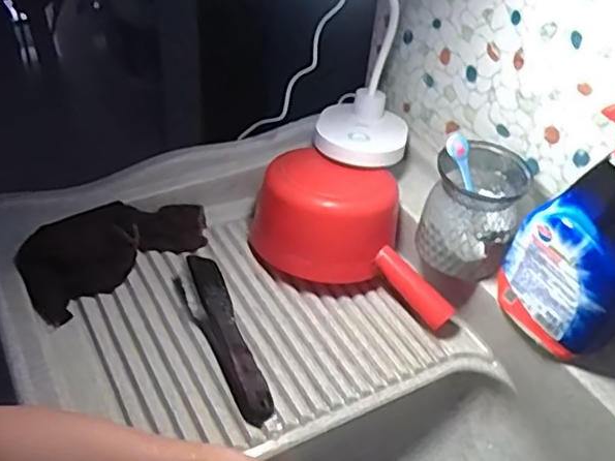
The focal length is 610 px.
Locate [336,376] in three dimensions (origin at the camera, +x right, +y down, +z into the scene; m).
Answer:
(0.031, 0.155, 0.643)

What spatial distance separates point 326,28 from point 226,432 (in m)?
0.440

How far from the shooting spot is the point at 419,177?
826 millimetres

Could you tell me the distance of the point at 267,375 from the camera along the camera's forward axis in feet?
2.062

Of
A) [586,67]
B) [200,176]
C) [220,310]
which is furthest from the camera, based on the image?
[200,176]

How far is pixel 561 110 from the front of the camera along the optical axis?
2.058 feet

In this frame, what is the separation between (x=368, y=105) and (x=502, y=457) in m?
0.472

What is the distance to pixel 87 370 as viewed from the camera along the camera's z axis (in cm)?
59.9

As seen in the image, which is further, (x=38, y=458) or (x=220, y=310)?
(x=220, y=310)

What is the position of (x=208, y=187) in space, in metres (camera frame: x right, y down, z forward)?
(-0.131, -0.057, 0.806)

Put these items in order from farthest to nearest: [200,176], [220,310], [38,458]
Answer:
1. [200,176]
2. [220,310]
3. [38,458]

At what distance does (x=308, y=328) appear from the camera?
27.09 inches

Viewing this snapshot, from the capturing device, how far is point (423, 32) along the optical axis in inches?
30.22

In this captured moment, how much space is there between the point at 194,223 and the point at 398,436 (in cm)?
35.2

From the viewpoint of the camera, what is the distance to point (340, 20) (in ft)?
2.242

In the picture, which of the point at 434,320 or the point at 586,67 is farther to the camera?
the point at 434,320

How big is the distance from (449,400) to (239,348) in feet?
0.845

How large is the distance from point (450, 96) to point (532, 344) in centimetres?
32.6

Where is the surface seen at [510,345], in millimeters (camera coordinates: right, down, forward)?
(227, 129, 673)

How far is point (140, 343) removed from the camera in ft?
2.076

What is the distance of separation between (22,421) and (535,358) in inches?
19.48

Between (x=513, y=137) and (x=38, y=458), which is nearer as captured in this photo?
(x=38, y=458)

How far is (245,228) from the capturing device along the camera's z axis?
2.657 ft
